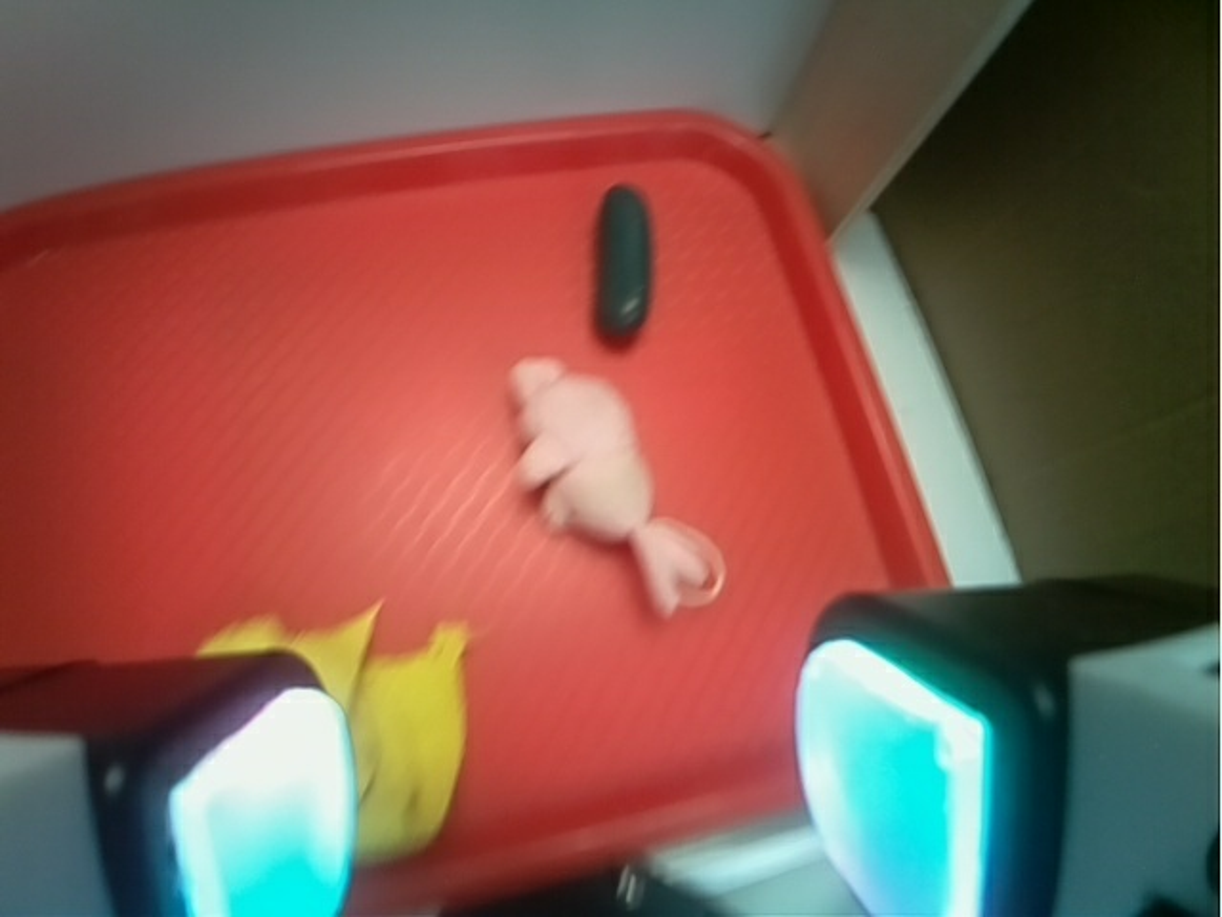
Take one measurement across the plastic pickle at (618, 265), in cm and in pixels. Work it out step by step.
Actual span ≈ 2.4 cm
Edges: (596, 265), (653, 267)
Span in pixels = sqrt((653 - 596)^2 + (267 - 265)^2) = 57 px
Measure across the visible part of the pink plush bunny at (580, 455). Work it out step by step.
Actual span ≈ 11.2 cm
Edges: (522, 359), (675, 611)
Span in pixels = sqrt((675 - 522)^2 + (611 - 359)^2) = 295 px
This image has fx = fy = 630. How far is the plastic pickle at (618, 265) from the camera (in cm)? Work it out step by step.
Distance = focal length * actual span / span in pixels = 630 * 2.4 / 57 = 26.5 cm
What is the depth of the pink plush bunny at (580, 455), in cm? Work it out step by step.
Distance = focal length * actual span / span in pixels = 630 * 11.2 / 295 = 23.9 cm
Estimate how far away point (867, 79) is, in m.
0.250
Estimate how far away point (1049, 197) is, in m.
0.231
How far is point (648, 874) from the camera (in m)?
0.215
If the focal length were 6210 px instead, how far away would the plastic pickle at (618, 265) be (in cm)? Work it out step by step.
Distance = focal length * actual span / span in pixels = 6210 * 2.4 / 57 = 261.5 cm
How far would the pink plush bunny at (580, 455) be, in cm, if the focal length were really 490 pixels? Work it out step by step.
Distance = focal length * actual span / span in pixels = 490 * 11.2 / 295 = 18.6 cm
